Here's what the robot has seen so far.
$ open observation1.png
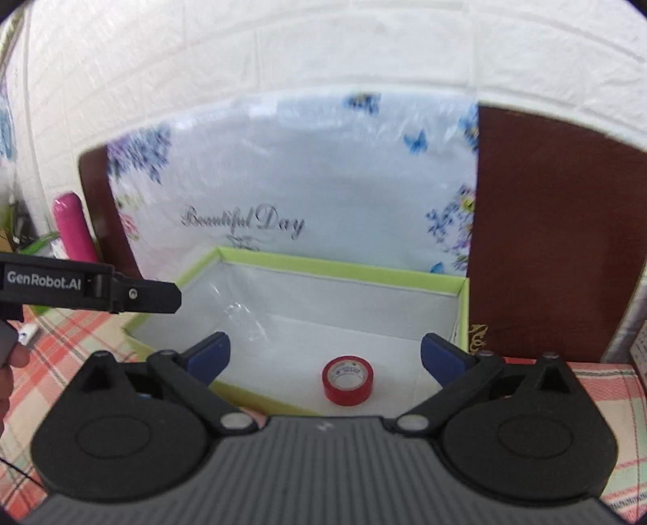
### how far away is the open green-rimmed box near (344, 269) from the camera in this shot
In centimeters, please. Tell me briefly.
Around 29 cm.

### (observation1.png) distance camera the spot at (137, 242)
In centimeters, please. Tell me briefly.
About 41 cm from the camera.

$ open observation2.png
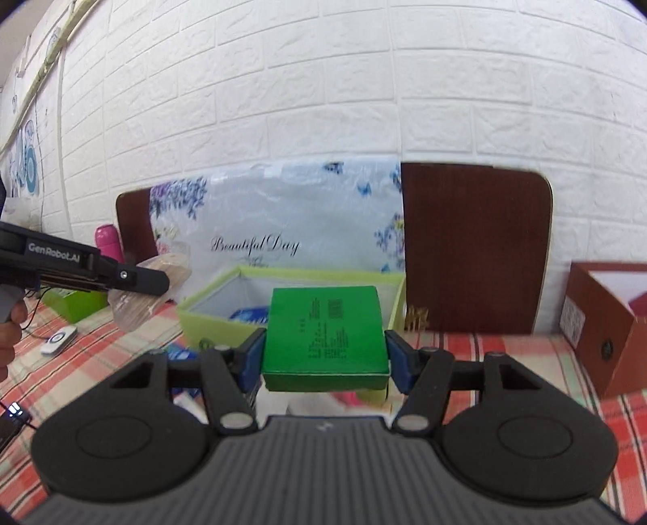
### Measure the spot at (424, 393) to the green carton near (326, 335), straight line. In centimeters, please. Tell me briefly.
That's roughly 7 cm.

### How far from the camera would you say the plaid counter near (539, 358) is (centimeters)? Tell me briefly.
About 30 cm.

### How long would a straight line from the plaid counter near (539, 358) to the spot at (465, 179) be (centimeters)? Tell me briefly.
Best guess: 25 cm.

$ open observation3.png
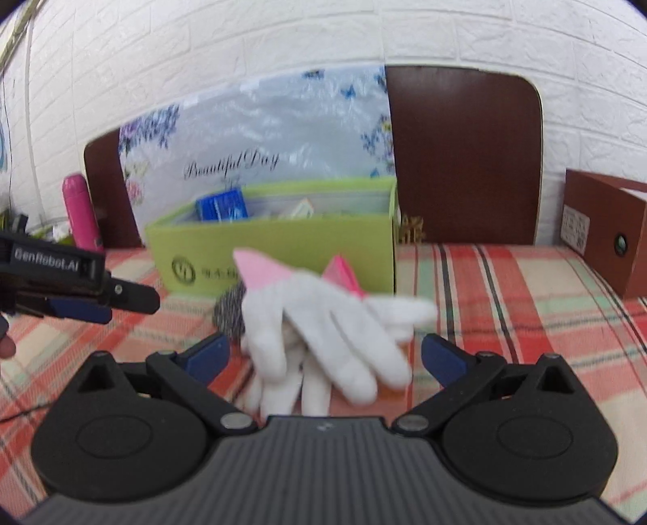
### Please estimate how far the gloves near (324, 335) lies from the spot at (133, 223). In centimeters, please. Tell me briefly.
I'd say 51 cm.

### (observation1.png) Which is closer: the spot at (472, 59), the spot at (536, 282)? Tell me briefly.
The spot at (472, 59).

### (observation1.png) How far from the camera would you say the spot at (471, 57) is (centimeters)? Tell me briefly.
Approximately 18 cm.

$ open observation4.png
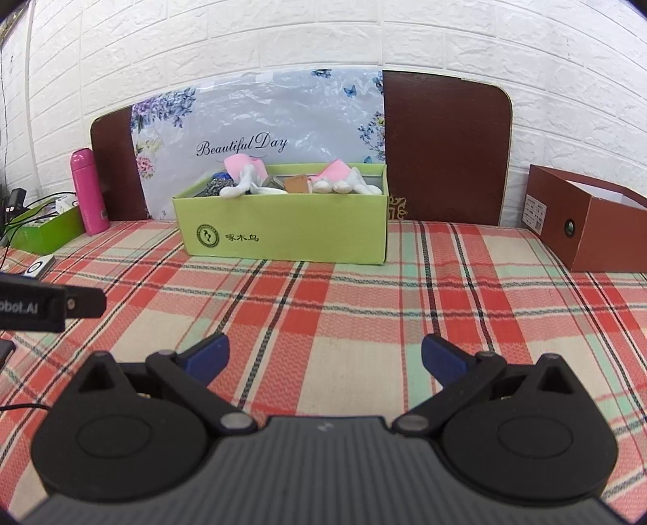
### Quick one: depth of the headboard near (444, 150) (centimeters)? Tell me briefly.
Its depth is about 42 cm.

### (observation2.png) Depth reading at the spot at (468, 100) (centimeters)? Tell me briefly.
The camera is 32 cm from the spot at (468, 100).

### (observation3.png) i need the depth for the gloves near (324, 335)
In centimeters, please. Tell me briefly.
I'd estimate 19 cm.

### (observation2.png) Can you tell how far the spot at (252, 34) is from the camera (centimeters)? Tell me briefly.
Approximately 38 cm.

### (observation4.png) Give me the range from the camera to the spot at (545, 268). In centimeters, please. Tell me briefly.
Looks like 32 cm.

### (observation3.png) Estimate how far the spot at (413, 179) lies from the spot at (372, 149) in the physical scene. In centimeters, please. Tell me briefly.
They're about 7 cm apart.

